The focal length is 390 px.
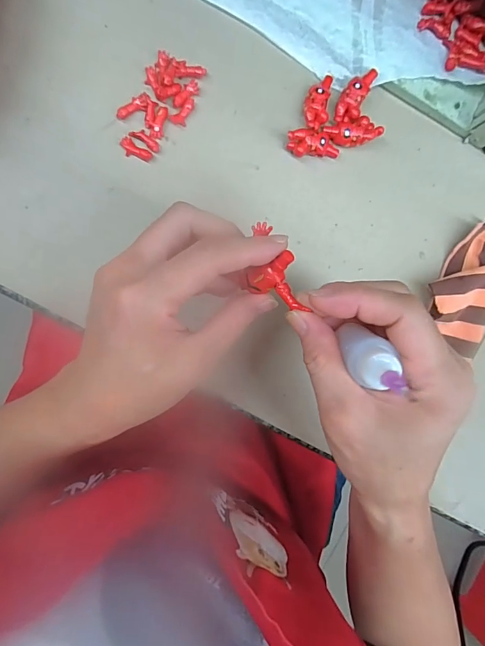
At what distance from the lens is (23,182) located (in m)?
0.274

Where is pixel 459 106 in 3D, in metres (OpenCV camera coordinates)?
(0.163, -0.163, 0.293)

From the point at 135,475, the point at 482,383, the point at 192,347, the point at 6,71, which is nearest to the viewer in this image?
the point at 192,347

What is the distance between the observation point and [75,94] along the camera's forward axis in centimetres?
27.3

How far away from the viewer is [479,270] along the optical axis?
288 mm

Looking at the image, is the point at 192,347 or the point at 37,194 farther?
the point at 37,194

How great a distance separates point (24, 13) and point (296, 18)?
18.9cm

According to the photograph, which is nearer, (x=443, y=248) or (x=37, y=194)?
(x=37, y=194)

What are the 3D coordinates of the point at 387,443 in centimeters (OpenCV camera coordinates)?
(6.5, 5.4, 17.7)

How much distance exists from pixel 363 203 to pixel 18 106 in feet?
0.852

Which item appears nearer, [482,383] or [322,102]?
[322,102]

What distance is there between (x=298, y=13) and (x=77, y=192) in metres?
0.203

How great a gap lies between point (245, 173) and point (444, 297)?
0.174 m

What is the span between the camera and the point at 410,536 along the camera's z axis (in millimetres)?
212

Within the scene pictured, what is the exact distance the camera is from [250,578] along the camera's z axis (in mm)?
220

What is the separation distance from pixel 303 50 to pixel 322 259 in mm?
154

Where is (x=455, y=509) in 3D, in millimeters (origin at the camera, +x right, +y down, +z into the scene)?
(180, 158, 334)

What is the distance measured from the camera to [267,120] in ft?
0.953

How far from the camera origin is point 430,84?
288mm

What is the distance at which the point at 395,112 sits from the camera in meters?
0.300

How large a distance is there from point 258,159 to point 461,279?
17.6cm

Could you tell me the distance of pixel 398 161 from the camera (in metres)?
0.304

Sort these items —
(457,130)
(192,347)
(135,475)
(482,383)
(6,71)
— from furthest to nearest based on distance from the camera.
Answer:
1. (482,383)
2. (457,130)
3. (6,71)
4. (135,475)
5. (192,347)
